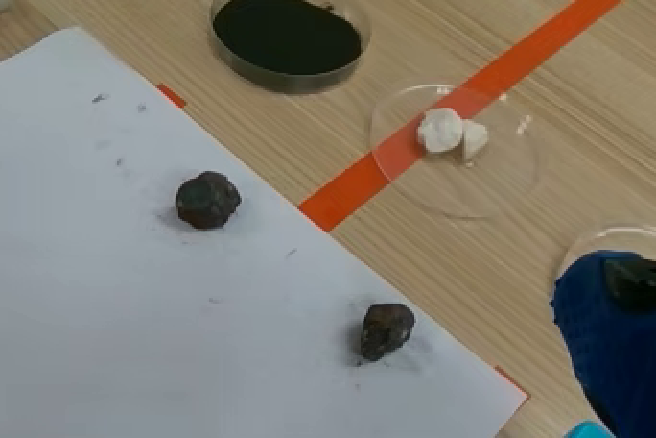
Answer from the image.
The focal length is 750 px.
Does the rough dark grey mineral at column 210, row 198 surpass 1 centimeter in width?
yes
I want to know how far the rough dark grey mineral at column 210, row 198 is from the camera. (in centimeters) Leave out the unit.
32.4
